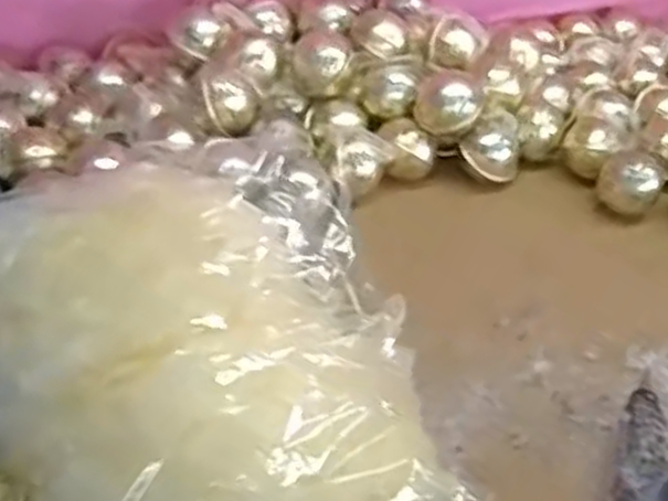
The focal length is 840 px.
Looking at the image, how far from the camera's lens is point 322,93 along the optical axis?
2.544 ft

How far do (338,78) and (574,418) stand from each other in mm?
383

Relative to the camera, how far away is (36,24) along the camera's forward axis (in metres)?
0.868

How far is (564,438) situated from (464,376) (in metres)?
0.080

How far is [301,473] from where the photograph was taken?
1.432 feet

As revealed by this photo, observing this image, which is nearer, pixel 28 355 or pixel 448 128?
pixel 28 355

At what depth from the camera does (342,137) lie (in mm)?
708

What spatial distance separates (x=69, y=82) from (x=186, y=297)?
42.9 centimetres

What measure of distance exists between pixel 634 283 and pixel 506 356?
18.7cm

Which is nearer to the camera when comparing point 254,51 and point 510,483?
point 510,483

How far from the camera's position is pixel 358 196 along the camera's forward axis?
72.2 cm

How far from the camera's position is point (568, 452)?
521mm

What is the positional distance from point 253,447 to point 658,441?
24.8cm

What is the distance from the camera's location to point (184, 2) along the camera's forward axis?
864mm

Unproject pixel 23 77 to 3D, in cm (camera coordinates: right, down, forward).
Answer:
(-26.8, -15.1, 80.9)

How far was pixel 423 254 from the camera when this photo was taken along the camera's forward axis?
73.6 cm

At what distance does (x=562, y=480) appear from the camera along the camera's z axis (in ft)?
1.668

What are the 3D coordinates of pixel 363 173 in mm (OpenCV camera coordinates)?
(27, -64, 713)

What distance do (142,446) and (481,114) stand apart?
0.434 meters

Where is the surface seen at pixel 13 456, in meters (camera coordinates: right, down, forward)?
(-0.170, 0.113, 0.483)

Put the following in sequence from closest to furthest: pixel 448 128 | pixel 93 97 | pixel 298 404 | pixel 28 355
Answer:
1. pixel 298 404
2. pixel 28 355
3. pixel 448 128
4. pixel 93 97

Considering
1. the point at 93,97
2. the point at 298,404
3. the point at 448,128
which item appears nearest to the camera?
the point at 298,404
